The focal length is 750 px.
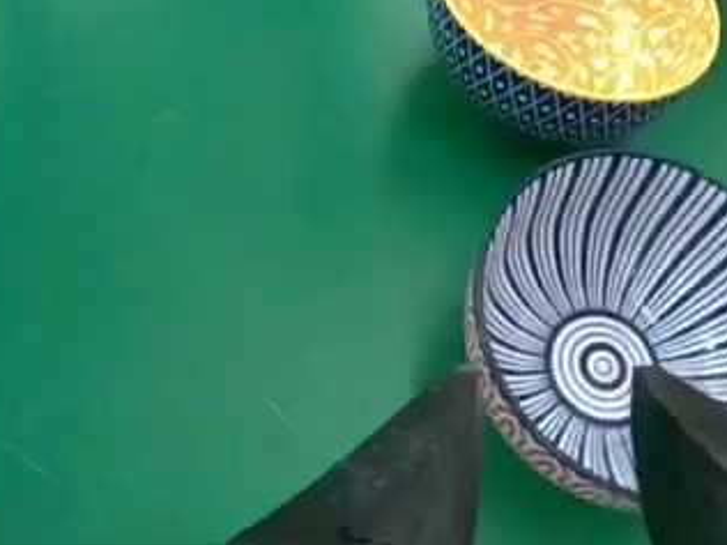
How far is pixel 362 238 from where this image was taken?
0.283 meters

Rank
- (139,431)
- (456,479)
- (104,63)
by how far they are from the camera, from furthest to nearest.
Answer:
(104,63)
(139,431)
(456,479)

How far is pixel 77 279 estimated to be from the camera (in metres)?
0.263

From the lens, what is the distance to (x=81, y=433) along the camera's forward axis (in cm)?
24.2

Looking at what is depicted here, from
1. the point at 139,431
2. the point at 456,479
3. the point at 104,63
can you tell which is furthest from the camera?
the point at 104,63

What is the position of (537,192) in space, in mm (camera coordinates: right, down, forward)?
(58, -27, 241)

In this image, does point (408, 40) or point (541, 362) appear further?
point (408, 40)

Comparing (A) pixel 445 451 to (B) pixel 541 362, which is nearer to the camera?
(A) pixel 445 451

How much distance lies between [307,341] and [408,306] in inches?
1.51

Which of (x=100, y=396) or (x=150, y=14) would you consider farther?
(x=150, y=14)

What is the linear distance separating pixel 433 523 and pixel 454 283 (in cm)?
21.7

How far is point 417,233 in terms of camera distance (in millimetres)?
287

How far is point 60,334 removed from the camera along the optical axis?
25.5cm

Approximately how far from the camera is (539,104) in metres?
0.264

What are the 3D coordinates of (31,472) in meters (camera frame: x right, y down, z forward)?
(-0.095, 0.058, 0.235)

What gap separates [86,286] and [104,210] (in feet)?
0.096

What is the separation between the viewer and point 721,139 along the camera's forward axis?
333 mm

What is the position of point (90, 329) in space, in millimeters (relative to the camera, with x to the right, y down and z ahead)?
(-86, 18, 256)

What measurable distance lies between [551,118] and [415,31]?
0.095 metres

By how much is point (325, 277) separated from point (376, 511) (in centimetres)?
21.1

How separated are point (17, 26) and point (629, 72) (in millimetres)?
250

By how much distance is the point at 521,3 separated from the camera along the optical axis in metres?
0.336

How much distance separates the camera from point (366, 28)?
331mm
